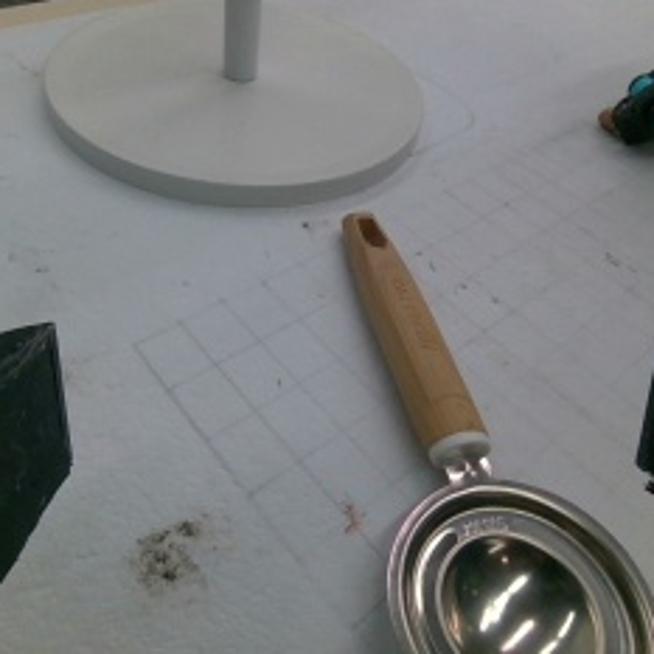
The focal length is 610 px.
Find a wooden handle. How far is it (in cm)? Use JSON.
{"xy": [442, 411], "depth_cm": 19.5}
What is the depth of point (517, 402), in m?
0.225
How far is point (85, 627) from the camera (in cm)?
15.9
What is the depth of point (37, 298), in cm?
23.2
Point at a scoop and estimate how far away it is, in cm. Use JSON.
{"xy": [512, 576], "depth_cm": 17.1}
